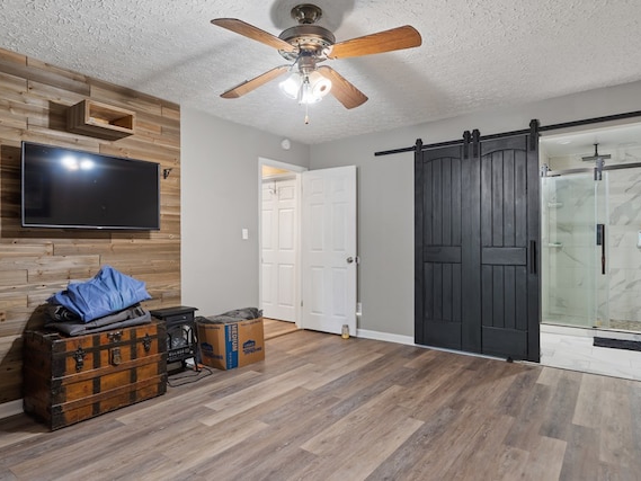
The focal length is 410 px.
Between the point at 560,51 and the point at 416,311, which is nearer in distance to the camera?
the point at 560,51

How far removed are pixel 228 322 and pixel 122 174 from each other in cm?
157

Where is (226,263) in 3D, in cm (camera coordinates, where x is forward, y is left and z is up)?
(430, 98, -24)

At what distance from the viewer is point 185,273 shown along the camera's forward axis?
12.7ft

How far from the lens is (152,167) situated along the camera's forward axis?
350 cm

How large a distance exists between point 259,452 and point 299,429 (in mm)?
339

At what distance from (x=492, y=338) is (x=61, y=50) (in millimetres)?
4309

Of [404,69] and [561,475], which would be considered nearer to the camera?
[561,475]

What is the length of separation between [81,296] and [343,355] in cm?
245

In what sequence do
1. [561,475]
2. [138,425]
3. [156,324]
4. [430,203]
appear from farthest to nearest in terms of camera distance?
[430,203] → [156,324] → [138,425] → [561,475]

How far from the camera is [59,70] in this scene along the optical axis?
3.03 metres

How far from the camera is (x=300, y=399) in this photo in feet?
9.86

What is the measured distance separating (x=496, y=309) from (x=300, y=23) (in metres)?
3.16

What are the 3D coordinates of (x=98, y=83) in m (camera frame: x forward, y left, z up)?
(3.28, 1.78, 1.25)

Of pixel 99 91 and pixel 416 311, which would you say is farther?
pixel 416 311

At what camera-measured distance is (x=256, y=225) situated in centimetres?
463

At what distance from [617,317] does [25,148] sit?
6660mm

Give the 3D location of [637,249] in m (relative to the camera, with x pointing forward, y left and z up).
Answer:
(5.43, -4.10, -0.12)

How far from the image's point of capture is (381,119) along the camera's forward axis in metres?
4.38

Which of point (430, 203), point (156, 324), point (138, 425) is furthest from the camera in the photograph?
point (430, 203)

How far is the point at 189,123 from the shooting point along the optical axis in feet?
12.9

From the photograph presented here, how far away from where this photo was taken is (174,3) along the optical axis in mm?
2223

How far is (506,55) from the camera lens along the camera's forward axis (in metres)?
2.90
